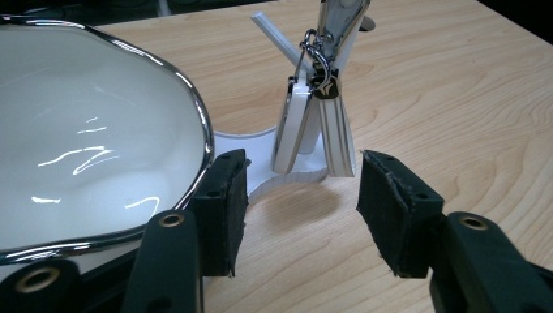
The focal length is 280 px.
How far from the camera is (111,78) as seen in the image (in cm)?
17.0

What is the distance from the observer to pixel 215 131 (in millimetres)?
254

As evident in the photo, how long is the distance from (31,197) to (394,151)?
0.27 metres

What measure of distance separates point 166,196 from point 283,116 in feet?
0.33

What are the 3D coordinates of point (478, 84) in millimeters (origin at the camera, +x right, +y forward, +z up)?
(240, 335, 87)

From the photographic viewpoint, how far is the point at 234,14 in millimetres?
370

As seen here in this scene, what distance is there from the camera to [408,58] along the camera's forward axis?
0.35 m

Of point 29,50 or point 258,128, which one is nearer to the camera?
point 29,50

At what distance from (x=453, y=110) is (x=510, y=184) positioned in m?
0.09

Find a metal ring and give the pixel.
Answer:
[322, 65]

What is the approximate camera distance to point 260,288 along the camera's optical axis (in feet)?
0.60

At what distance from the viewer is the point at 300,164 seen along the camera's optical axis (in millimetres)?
226

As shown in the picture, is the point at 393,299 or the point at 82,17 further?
the point at 82,17

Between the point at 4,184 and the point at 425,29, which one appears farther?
the point at 425,29

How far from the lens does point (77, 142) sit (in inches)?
6.94

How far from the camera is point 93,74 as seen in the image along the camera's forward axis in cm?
16.7

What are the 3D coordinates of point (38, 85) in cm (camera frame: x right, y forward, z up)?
(-13.2, 15.6, 4.0)

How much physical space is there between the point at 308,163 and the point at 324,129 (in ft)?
0.16
